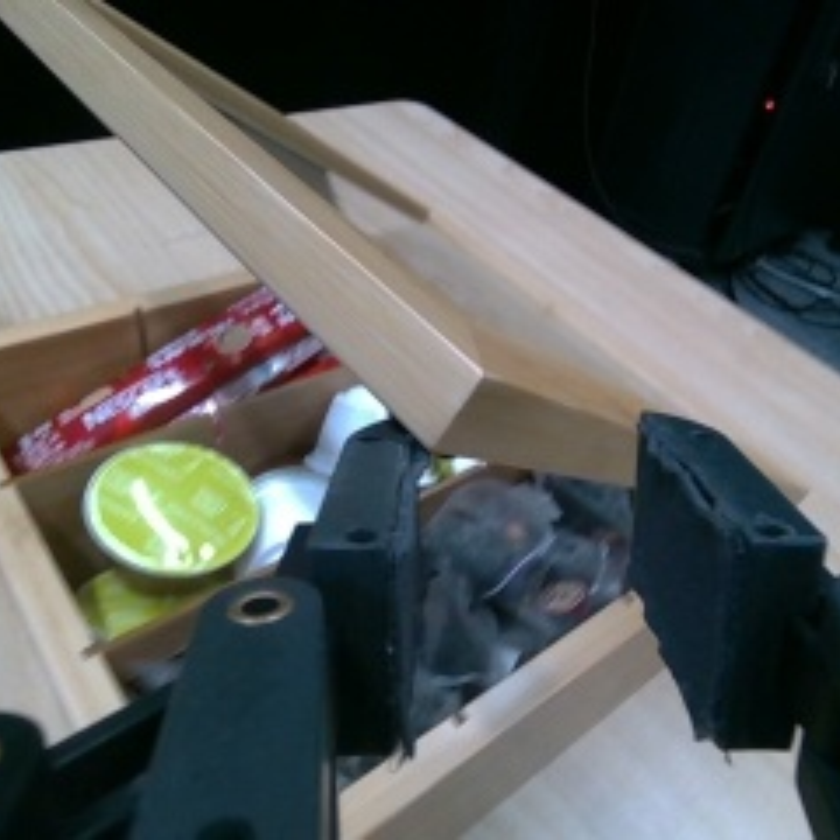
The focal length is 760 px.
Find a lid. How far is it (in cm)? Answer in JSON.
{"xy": [169, 498], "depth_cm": 24.3}
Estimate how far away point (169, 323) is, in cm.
31.6
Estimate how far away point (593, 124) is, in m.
1.65
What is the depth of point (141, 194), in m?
0.52
